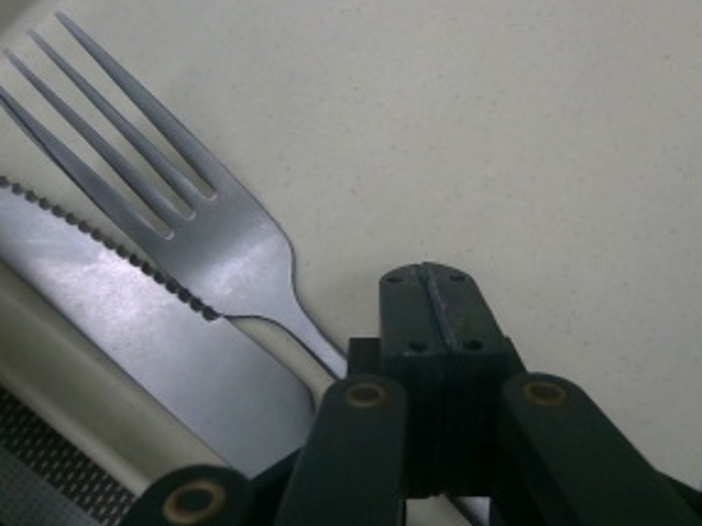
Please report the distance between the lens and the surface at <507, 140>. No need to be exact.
12 cm
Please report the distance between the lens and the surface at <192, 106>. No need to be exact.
12 cm
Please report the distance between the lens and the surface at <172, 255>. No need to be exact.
11 cm
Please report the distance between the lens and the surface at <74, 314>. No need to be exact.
11 cm
